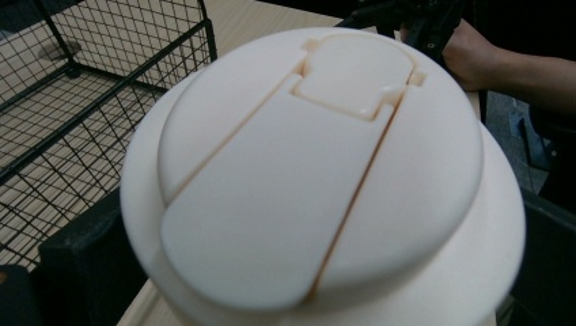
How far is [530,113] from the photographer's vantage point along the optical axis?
36.8 centimetres

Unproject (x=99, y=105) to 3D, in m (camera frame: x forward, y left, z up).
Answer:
(0.167, 0.108, 0.033)

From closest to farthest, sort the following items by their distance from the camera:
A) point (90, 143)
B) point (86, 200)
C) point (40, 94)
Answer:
point (86, 200) < point (90, 143) < point (40, 94)

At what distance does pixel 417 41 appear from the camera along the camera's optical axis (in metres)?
0.26

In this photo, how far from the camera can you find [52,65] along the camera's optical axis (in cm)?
35.7

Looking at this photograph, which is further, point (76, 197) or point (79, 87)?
point (79, 87)

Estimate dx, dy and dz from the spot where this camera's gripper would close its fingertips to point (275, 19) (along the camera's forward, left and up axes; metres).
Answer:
(0.344, 0.030, 0.231)

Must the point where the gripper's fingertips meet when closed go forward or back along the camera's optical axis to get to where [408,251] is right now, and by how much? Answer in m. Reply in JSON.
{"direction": "back", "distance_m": 0.065}

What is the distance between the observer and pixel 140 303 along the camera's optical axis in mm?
197

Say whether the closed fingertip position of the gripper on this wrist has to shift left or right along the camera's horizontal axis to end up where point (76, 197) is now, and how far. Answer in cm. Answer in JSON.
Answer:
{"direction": "left", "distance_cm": 18.5}

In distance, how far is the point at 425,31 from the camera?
26.7 cm

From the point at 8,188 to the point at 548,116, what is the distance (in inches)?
21.79

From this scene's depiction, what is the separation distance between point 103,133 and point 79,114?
14.6 cm

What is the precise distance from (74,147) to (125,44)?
0.19 meters

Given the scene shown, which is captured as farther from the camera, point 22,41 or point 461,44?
point 22,41

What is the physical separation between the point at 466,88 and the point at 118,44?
452 millimetres

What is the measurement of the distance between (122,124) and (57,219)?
11.0 centimetres

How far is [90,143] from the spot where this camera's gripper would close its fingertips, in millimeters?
261

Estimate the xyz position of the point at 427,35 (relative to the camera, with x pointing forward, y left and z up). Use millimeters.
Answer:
(268, -127, 116)

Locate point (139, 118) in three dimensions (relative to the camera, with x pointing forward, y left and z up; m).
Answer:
(0.306, 0.155, 0.046)

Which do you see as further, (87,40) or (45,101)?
(87,40)

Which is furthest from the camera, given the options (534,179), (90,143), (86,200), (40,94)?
(534,179)

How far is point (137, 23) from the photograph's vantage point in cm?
43.6

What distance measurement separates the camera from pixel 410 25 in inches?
11.28

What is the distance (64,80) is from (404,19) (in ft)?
1.27

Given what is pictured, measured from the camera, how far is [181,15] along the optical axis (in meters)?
0.46

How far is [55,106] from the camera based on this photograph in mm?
314
